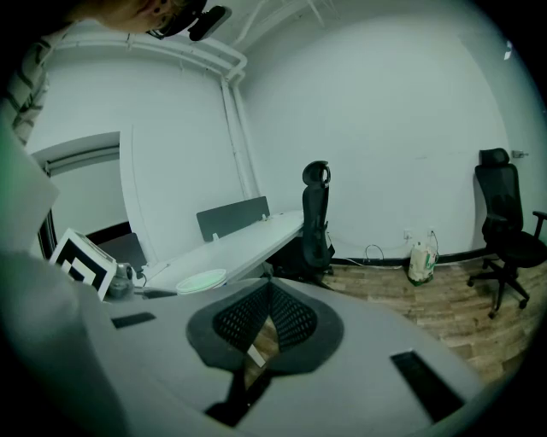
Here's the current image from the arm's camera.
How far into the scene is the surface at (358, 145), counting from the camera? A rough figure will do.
Estimated at 981 mm.
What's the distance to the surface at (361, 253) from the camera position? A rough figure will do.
About 1218 mm.
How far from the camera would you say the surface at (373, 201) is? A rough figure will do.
That's 1040 mm.
